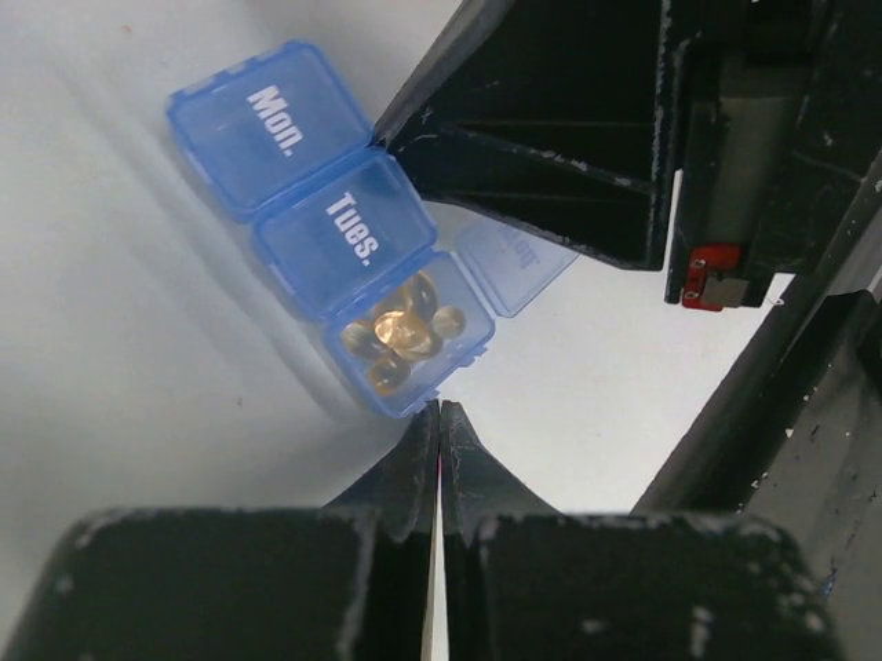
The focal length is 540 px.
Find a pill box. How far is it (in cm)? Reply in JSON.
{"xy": [345, 234], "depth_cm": 12.4}
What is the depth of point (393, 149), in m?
0.130
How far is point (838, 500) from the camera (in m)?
0.240
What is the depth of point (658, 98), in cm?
8.3
